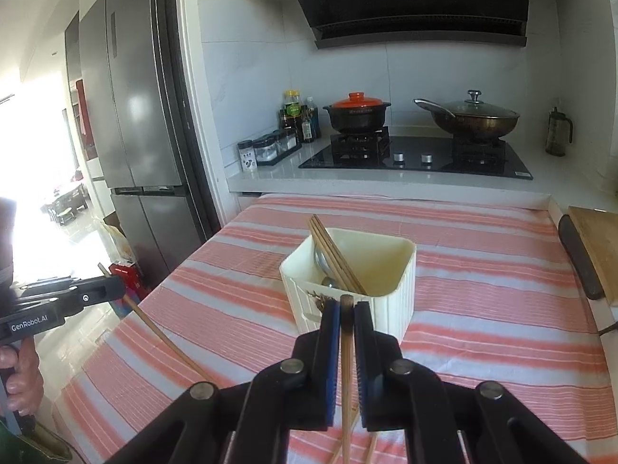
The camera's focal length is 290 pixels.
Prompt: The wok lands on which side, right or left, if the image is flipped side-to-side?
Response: Left

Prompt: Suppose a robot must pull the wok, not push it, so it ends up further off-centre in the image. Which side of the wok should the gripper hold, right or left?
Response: Right

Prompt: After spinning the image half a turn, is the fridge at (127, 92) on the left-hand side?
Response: No

